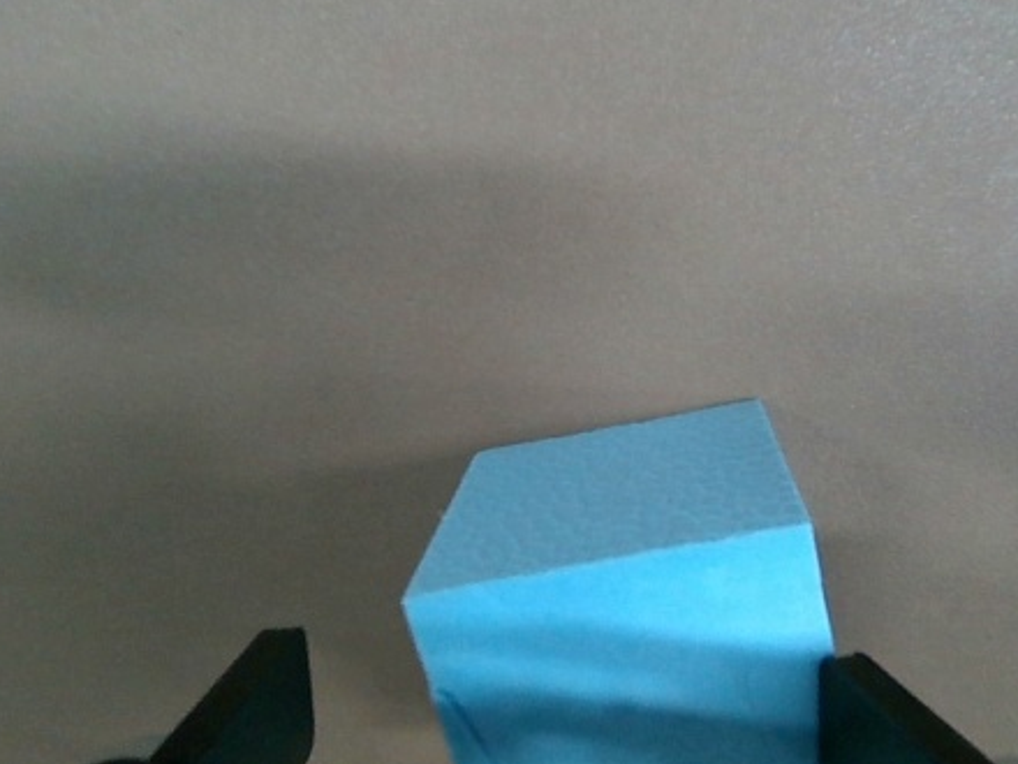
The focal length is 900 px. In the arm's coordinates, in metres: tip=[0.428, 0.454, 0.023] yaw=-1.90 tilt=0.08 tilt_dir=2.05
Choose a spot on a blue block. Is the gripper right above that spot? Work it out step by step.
Blue block: at (630, 663)
Spot straight below the gripper: (576, 646)
Offset right in the picture ≈ 0.012 m
Offset up in the picture ≈ 0.015 m
Picture right, in the arm's axes = (cos(yaw), sin(yaw)) = (cos(-1.90), sin(-1.90)) = (-0.323, -0.946)
Picture up, in the arm's axes = (-sin(yaw), cos(yaw)) = (0.946, -0.323)
Move = offset right × picture right + offset up × picture up = 0.012 × (-0.323, -0.946) + 0.015 × (0.946, -0.323) = (0.010, -0.016) m
Goal = tip + move = (0.428, 0.454) + (0.010, -0.016) = (0.438, 0.438) m
Distance to move = √(0.010² + (-0.016)²) = 0.019 m
Lined up (within 0.02 m)? 0.019 < 0.02, so yes
